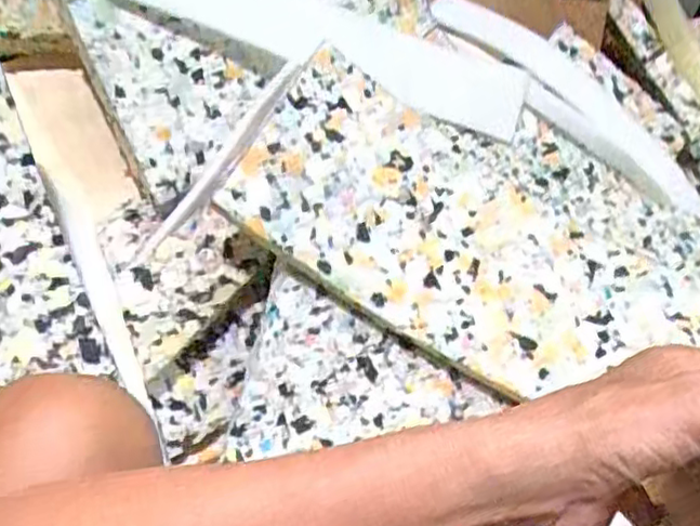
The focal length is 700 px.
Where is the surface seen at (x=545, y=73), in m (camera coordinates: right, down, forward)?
(0.244, -0.237, 0.904)

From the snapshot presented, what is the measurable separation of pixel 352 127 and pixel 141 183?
0.802ft

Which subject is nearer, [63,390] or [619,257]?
[63,390]

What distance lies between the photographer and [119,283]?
0.731 m

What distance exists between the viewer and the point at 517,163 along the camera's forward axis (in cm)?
82.1

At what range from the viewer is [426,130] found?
76.5 centimetres

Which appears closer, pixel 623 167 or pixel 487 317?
pixel 487 317

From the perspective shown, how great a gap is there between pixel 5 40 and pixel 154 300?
0.315m

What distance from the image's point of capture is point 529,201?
30.96 inches

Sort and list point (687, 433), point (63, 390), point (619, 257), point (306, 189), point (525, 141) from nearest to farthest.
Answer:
1. point (687, 433)
2. point (63, 390)
3. point (306, 189)
4. point (619, 257)
5. point (525, 141)

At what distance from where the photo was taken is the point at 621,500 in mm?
279

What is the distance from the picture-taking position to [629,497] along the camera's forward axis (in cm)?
27.7

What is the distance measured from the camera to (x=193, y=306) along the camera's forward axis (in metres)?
0.728

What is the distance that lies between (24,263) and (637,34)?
2.836 feet

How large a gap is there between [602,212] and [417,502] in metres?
0.627

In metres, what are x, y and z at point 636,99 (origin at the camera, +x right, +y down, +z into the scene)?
(0.378, -0.216, 0.962)

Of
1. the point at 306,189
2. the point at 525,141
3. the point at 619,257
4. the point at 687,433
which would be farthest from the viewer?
the point at 525,141

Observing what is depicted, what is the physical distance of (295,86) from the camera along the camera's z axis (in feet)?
2.285

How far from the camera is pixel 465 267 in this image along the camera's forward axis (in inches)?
28.66

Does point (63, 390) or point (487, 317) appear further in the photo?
point (487, 317)

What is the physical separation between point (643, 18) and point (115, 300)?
0.830 metres

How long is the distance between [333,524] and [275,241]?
433mm

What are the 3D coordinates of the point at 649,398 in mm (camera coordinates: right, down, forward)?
(111, 51, 267)
